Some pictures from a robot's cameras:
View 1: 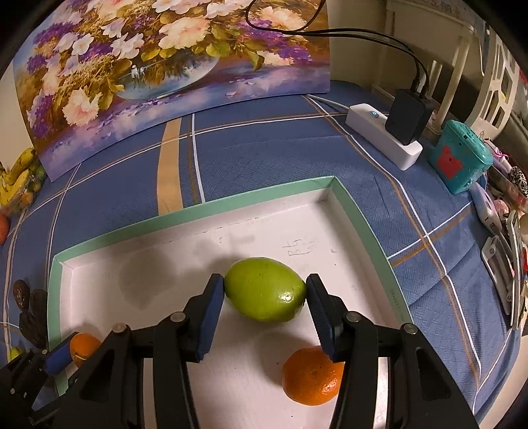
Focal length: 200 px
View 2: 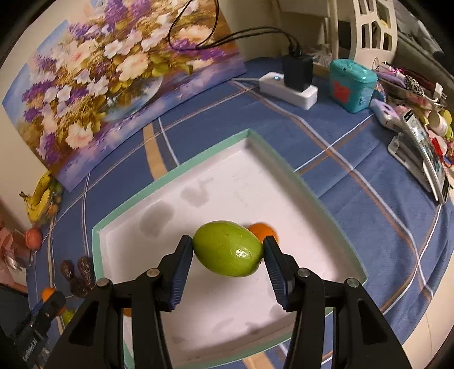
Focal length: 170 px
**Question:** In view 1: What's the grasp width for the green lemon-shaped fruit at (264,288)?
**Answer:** Around 0.046 m across.

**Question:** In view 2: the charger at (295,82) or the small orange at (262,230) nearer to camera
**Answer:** That would be the small orange.

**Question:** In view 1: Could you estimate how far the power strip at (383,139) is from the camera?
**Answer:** Its depth is about 0.211 m.

